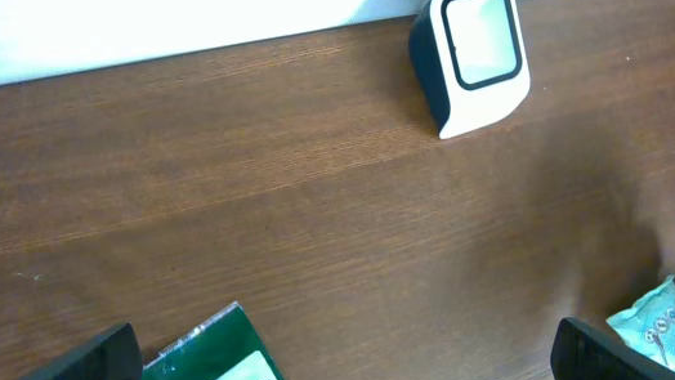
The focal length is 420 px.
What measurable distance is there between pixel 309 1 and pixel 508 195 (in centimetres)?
27.4

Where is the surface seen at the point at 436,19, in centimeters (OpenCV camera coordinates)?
(8.6, -14.8, 36.2)

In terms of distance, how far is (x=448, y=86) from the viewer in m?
0.371

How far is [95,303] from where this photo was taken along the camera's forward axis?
347 millimetres

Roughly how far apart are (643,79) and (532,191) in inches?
8.72

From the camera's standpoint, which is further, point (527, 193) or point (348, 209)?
point (527, 193)

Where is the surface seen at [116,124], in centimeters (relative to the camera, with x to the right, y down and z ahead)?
(-19.9, -5.9, 38.2)

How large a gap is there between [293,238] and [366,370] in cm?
13.4

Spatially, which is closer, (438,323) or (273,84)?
(438,323)

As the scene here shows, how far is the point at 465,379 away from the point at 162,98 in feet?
1.260

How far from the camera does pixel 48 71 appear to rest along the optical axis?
37.8cm

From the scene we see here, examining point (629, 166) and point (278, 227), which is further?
point (629, 166)

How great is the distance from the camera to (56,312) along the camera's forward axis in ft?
1.119

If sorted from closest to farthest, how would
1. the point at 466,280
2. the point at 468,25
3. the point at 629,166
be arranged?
the point at 468,25, the point at 466,280, the point at 629,166

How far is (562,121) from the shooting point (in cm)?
46.1

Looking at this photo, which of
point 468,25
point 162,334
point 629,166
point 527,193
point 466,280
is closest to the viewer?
point 162,334

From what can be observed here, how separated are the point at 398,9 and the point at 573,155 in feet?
0.817

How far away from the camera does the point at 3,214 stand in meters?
0.351

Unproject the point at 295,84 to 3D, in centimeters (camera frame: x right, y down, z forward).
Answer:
(-4.1, -10.5, 41.8)

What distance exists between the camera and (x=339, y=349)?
1.211 ft

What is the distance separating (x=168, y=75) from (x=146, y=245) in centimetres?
16.0

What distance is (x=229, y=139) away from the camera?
15.56 inches

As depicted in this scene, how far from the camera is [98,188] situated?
1.205ft
